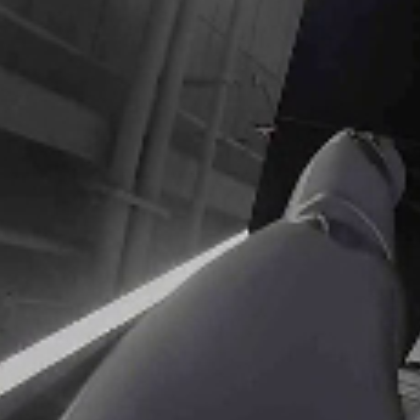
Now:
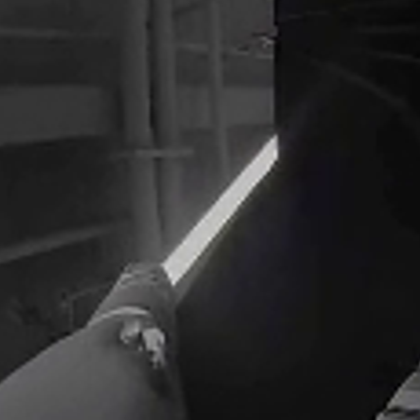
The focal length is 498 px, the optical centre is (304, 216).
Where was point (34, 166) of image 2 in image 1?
[18, 161]
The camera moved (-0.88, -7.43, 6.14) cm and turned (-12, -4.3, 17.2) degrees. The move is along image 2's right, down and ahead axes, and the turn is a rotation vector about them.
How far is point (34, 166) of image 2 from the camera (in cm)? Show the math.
Match in image 1: (18, 161)
Lens distortion: too large to triangulate
Depth: about 195.8 cm
